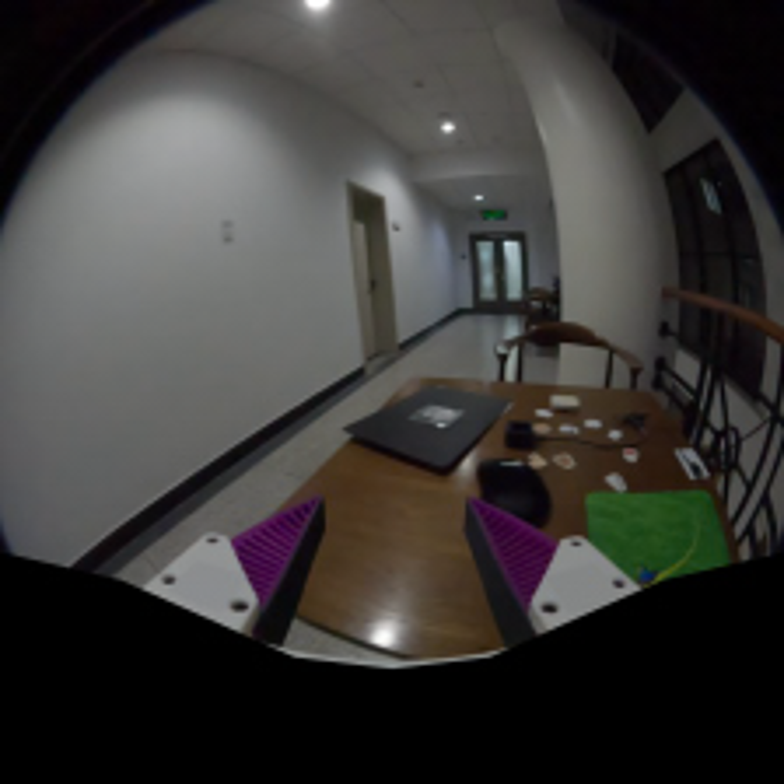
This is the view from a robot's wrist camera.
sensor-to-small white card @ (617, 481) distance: 35 cm.
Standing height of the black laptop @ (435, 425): 2 cm.
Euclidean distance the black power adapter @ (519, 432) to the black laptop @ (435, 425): 16 cm.
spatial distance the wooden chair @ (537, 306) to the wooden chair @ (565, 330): 379 cm.
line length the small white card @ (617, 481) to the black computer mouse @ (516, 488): 18 cm.
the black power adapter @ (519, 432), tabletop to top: 3 cm.
